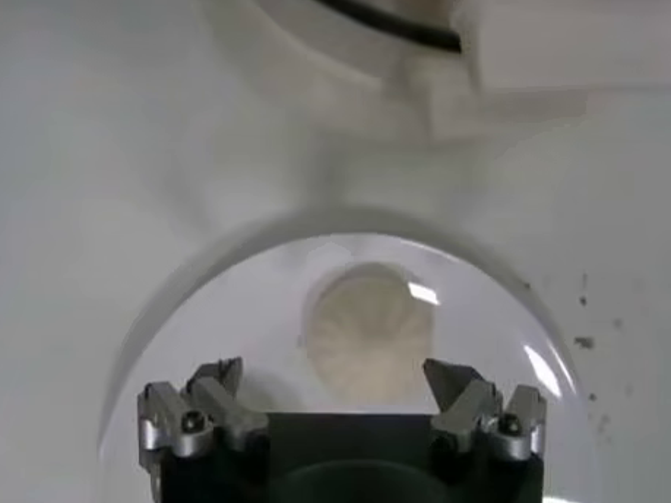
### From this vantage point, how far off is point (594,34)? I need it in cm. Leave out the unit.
15.6

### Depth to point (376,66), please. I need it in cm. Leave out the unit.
23.3

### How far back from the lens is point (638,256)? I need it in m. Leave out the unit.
0.374

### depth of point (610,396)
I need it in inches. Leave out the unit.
14.3

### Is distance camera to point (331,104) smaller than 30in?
Yes.

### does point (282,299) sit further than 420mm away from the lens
No.

